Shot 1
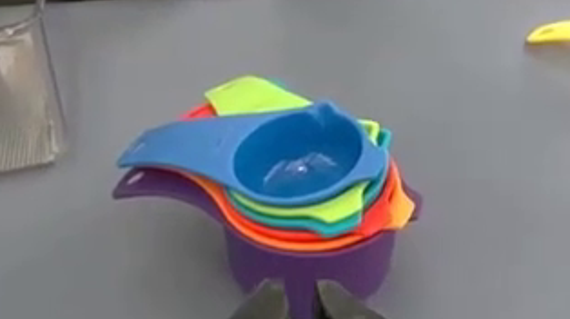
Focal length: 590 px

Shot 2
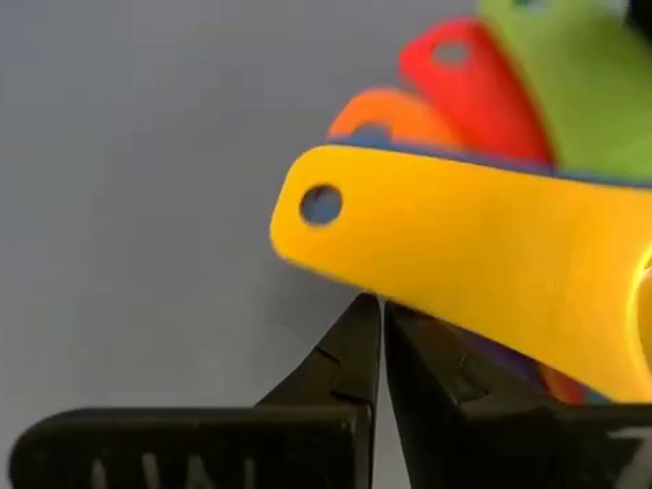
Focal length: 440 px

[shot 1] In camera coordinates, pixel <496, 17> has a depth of 523 millimeters.
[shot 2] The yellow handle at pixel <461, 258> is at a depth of 90 millimeters.
